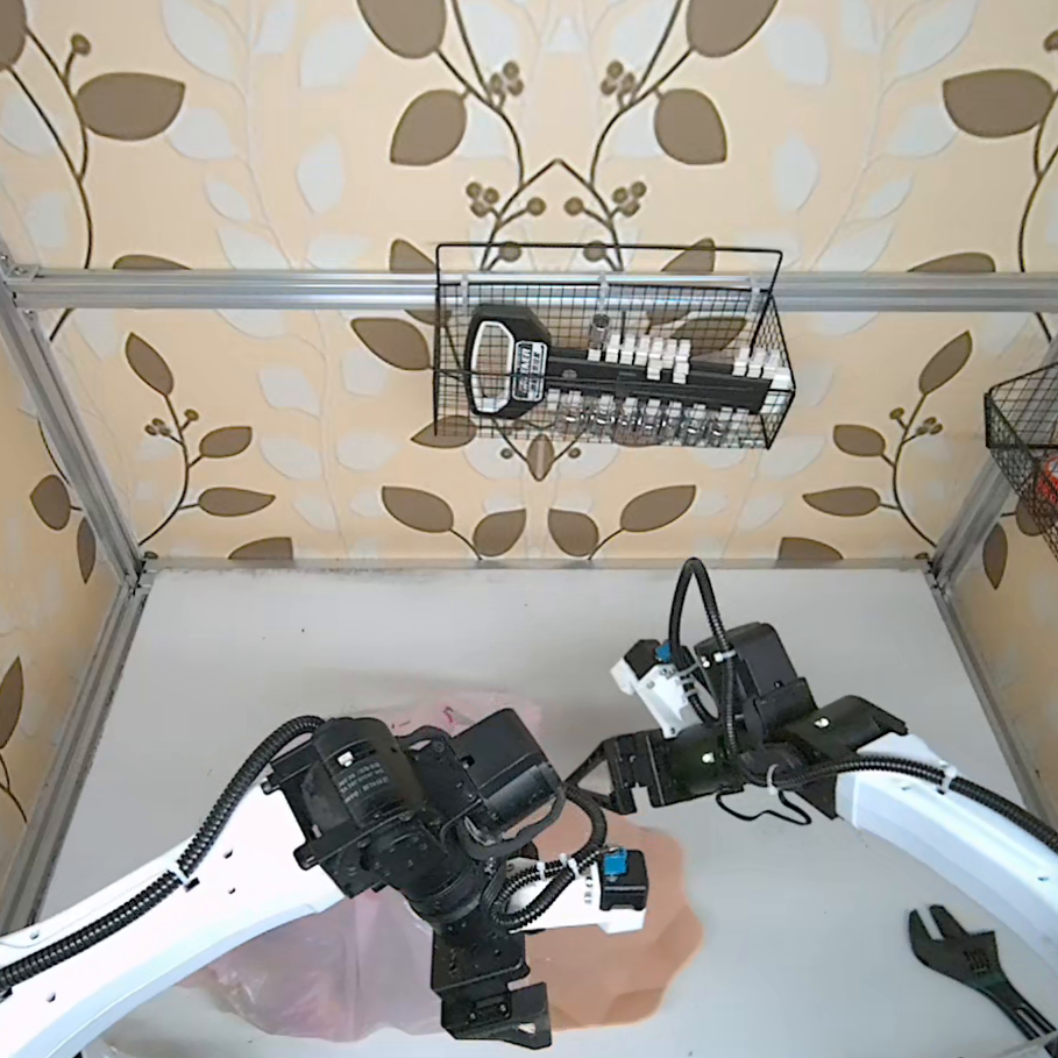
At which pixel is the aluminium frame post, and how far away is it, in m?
(129, 548), 1.239 m
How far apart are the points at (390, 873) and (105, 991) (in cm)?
14.2
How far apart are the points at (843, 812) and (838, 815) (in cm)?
1.5
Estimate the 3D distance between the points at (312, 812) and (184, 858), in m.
0.064
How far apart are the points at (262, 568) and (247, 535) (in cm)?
5.7
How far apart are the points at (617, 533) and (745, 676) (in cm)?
59.3
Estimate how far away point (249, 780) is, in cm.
43.8
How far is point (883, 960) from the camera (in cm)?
88.6
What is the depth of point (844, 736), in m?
0.603
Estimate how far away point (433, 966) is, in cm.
55.0
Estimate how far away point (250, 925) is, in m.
0.423
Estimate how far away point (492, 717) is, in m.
0.503
